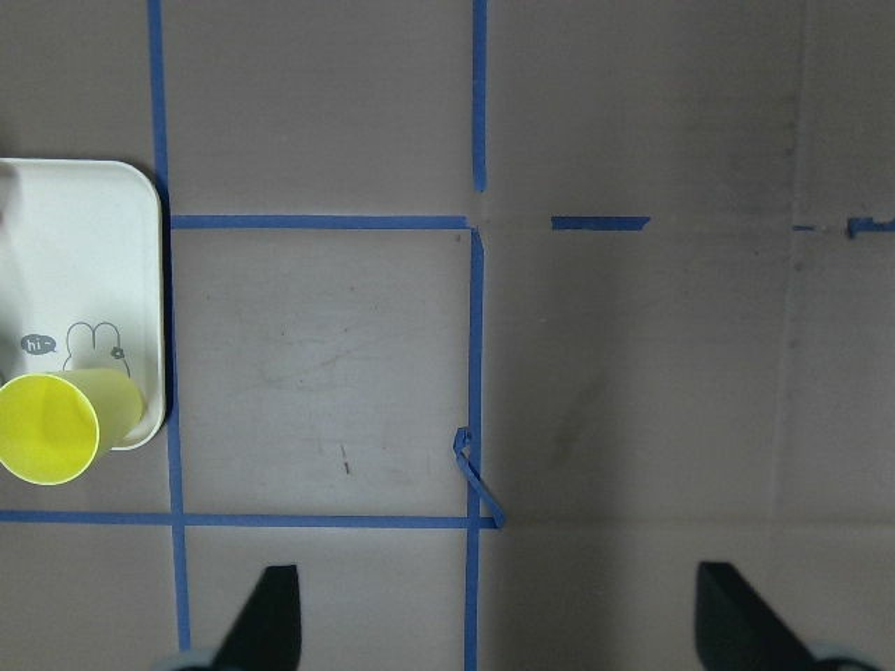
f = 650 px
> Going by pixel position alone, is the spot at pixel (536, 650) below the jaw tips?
Yes.
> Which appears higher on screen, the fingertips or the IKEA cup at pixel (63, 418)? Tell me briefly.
In the image, the IKEA cup at pixel (63, 418) appears higher than the fingertips.
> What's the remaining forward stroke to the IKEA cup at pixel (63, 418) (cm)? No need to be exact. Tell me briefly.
32 cm.
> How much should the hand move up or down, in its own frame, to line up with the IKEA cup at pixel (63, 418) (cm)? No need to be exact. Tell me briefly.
Move 4 cm down.
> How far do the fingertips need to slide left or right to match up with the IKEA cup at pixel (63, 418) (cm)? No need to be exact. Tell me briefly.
About 30 cm left, I think.
